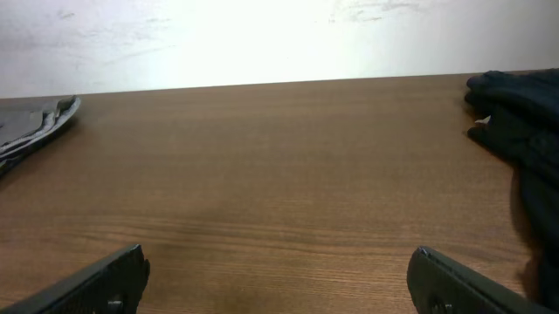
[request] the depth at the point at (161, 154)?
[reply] Estimated at 44.4 cm.
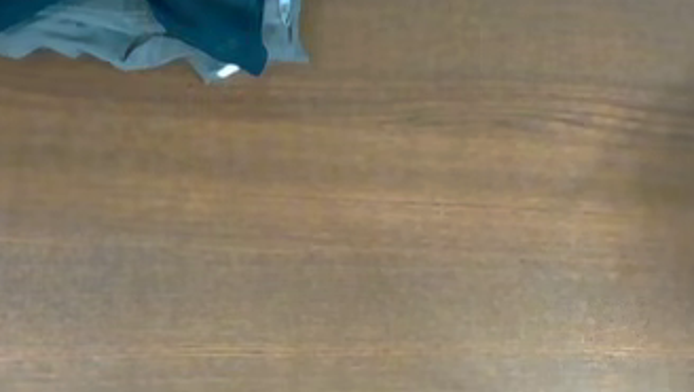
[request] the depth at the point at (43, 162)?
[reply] Estimated at 48.4 cm.
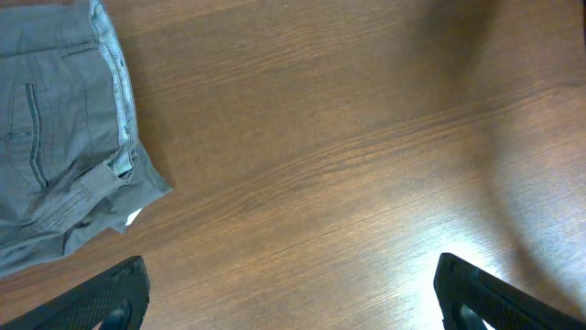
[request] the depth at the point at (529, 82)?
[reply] Estimated at 44.6 cm.
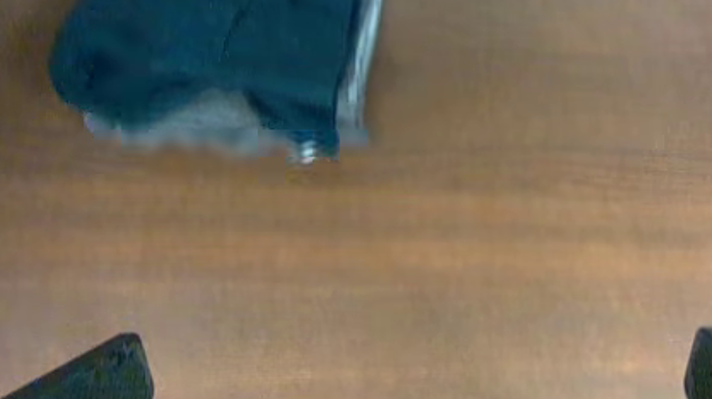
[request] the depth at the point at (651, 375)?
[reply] Estimated at 46.8 cm.
